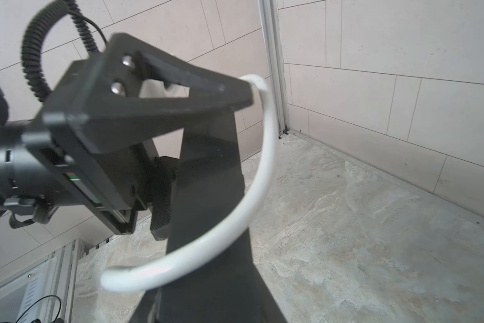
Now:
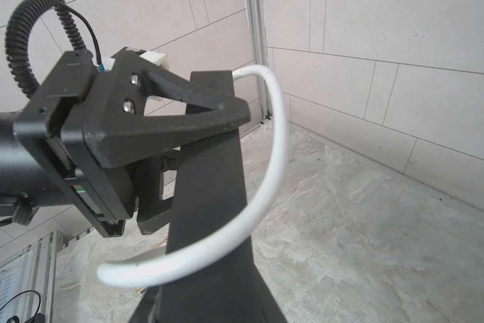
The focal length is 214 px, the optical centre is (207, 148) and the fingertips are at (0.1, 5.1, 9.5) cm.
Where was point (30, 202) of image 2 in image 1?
[46, 203]
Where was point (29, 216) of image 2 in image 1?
[47, 216]
